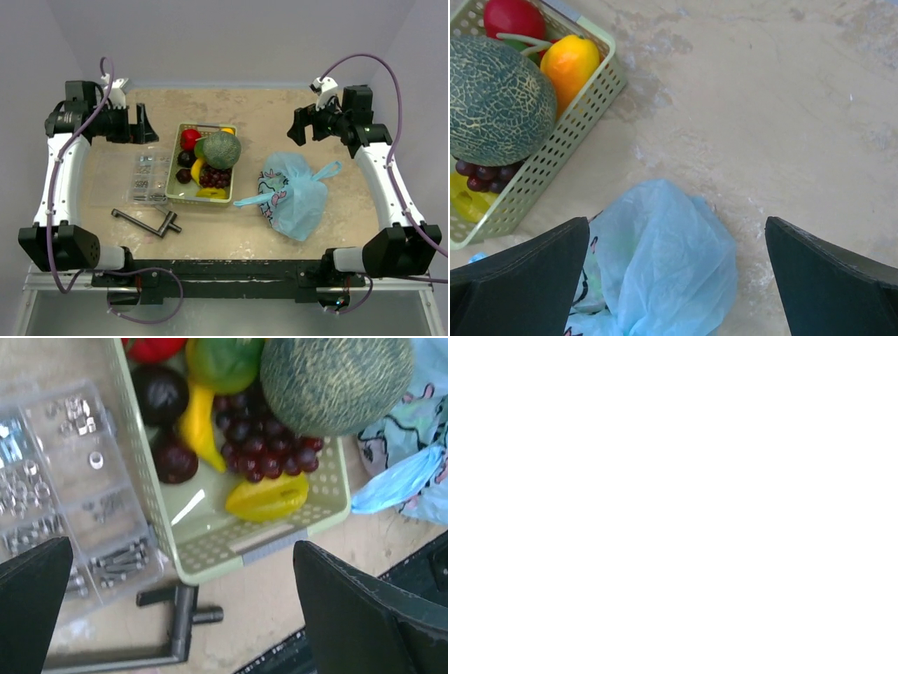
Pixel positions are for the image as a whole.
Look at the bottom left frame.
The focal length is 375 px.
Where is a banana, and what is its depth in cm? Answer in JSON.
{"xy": [199, 416], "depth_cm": 37.7}
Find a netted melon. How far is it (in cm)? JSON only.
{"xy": [336, 363], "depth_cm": 26.4}
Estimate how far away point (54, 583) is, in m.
0.130
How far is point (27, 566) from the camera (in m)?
0.108
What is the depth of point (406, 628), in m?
0.069
